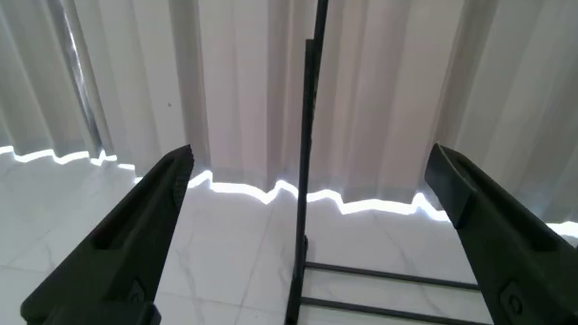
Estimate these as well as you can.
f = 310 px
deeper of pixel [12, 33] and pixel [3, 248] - Pixel [12, 33]
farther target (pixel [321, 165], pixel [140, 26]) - Pixel [321, 165]
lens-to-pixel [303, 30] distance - 113.6 centimeters
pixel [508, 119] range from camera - 114.7 centimeters
